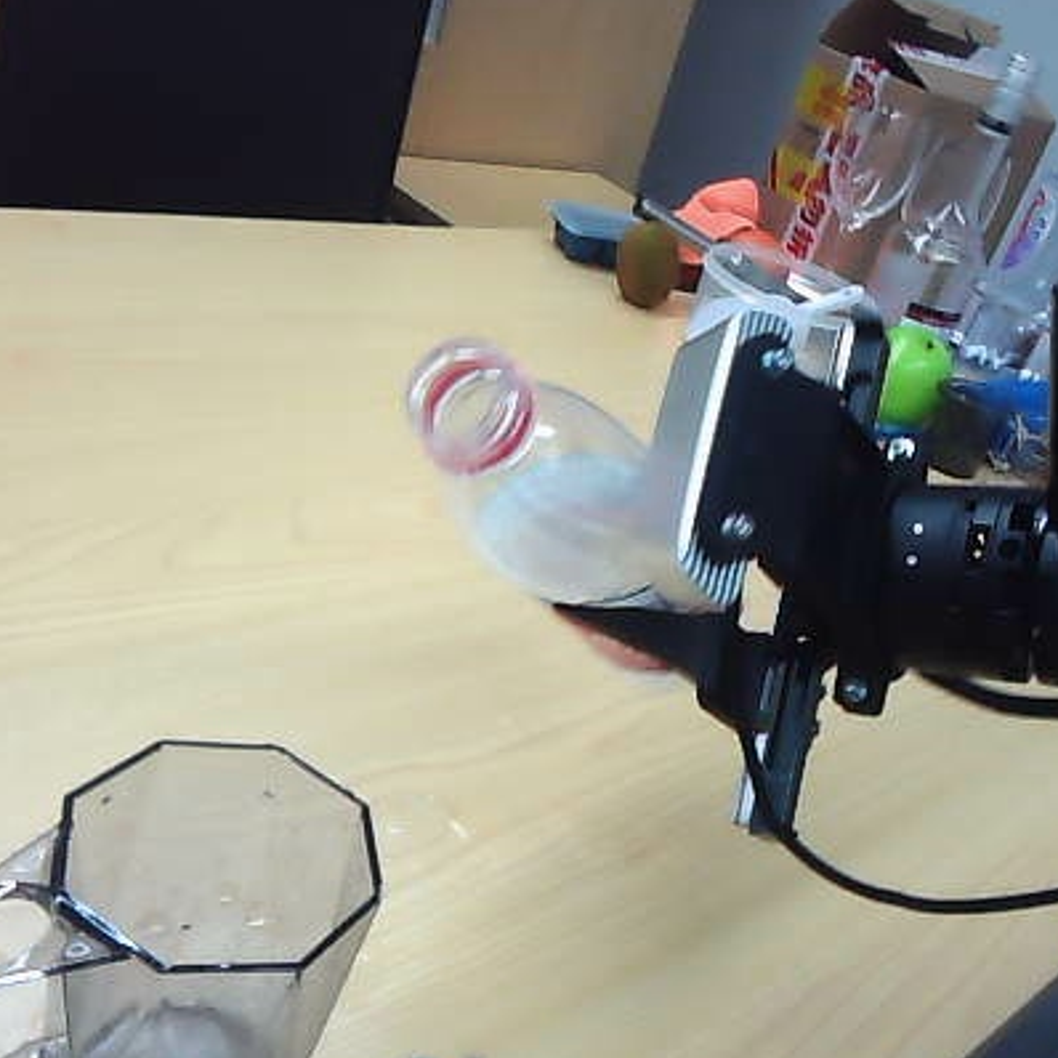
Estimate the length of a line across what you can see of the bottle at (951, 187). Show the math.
True span ≈ 7.4 cm
Edges: (920, 173), (993, 206)
Span in pixels = sqrt((993 - 920)^2 + (206 - 173)^2) = 80 px
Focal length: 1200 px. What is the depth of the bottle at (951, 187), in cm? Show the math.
Distance from the camera = focal length * true span / span in pixels = 1200 * 7.4 / 80 = 111.0 cm
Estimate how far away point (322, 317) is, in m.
0.89
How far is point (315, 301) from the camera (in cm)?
91.9
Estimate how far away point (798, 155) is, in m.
1.25
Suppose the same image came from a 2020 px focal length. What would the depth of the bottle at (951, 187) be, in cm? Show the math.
Distance from the camera = focal length * true span / span in pixels = 2020 * 7.4 / 80 = 186.8 cm
